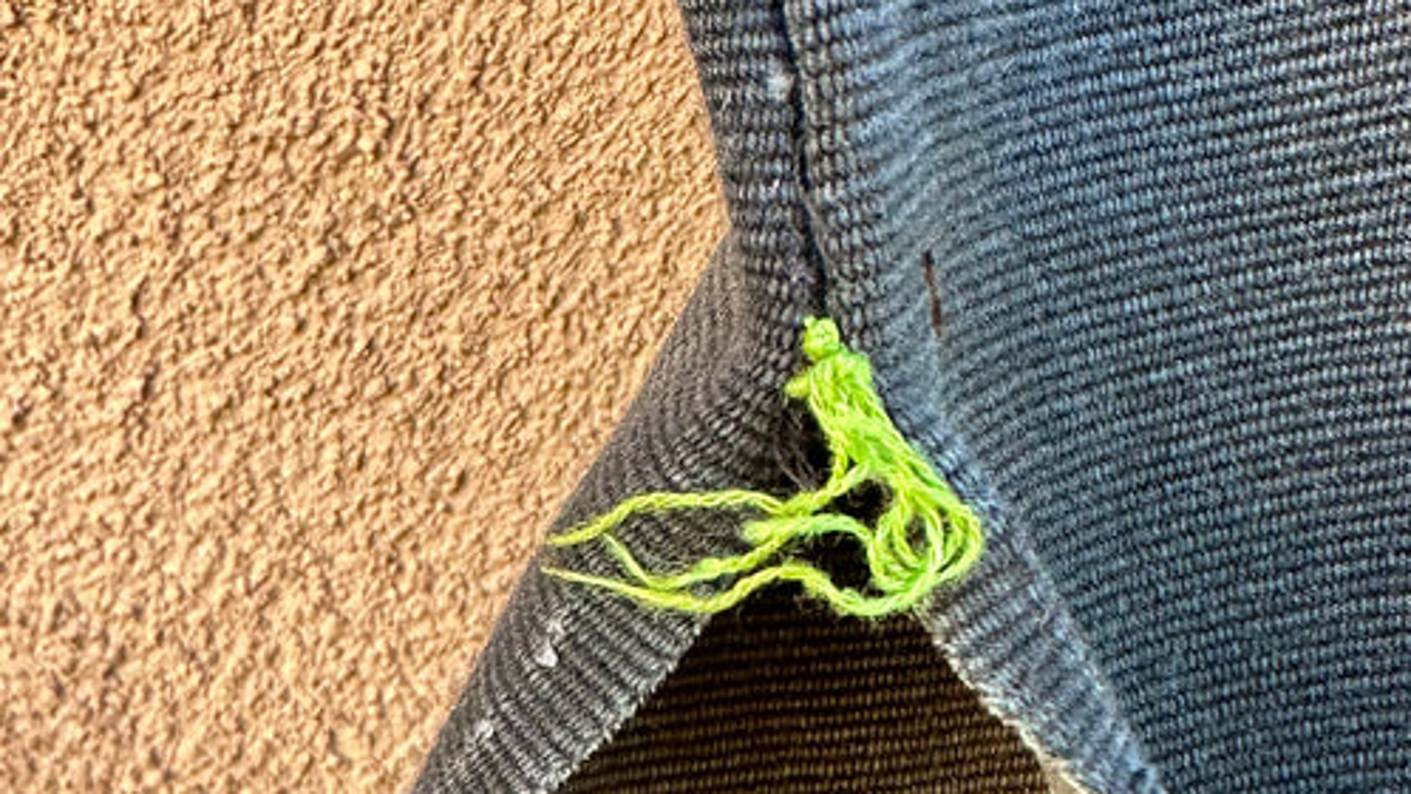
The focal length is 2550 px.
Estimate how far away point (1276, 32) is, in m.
0.187
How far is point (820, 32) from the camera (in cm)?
16.1
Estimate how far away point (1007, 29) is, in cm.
18.2
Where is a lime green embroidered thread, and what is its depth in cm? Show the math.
Location: (783, 526)
Edge pixels: (548, 577), (944, 477)
Apparent span = √((944 − 548)² + (577 − 477)²) = 408 px
Real span ≈ 2.7 cm
Depth = focal length × real span ÷ apparent span = 2550 × 2.7 ÷ 408 = 16.9 cm
